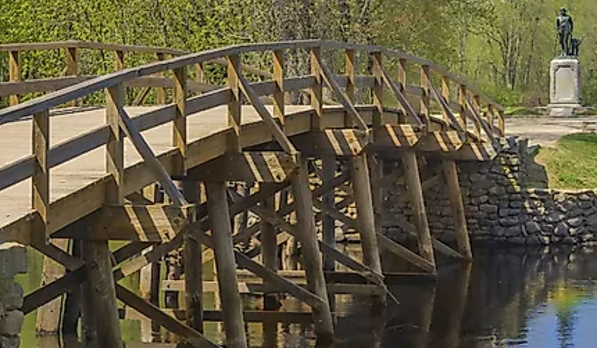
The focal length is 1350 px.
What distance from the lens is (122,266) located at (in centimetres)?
1736

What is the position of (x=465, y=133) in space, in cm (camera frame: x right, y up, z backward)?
(327, 79, -2637)

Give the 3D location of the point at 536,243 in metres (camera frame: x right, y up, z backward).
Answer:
(5.09, -1.49, -28.81)

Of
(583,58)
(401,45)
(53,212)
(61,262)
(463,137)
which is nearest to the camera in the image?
(53,212)

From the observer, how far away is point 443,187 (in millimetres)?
28987

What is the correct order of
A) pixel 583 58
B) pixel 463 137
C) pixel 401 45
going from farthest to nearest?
1. pixel 583 58
2. pixel 401 45
3. pixel 463 137

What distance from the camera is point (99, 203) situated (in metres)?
12.8

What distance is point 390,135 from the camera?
22.4 m

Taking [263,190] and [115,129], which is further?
[263,190]

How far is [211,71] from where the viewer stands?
99.0 feet

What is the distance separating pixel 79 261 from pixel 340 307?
23.6 feet

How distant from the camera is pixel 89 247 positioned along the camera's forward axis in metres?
13.4

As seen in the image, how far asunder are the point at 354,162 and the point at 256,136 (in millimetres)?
4957

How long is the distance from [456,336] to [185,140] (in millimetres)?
6596

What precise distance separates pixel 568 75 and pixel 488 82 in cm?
2059

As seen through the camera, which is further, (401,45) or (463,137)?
(401,45)

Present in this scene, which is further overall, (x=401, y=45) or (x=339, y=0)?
(x=401, y=45)

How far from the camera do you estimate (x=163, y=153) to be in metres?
14.2

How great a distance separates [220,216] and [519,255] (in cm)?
1276

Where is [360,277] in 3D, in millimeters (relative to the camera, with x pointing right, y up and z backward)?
(1042, -1753, -22833)

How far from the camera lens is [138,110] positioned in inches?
762

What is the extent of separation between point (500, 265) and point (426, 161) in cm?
296

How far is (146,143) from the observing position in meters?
14.1
